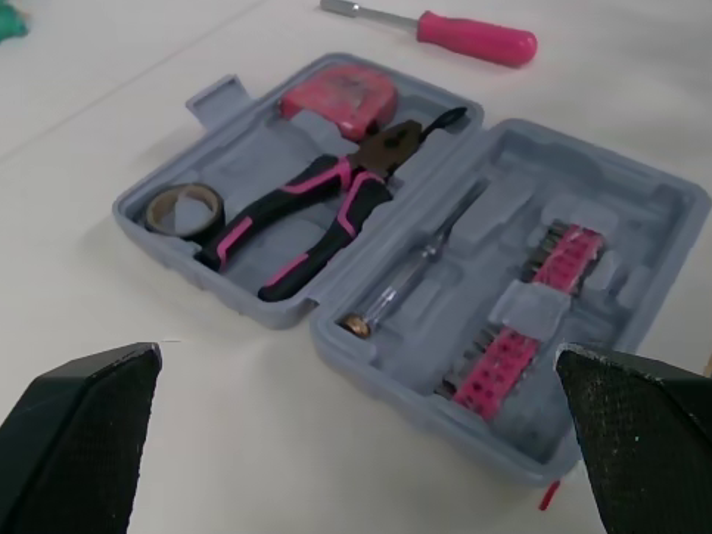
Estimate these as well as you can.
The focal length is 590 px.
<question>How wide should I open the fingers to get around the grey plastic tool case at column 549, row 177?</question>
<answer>Approximately 0.263 meters.</answer>
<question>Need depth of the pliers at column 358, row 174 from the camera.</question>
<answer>Approximately 0.316 meters.</answer>
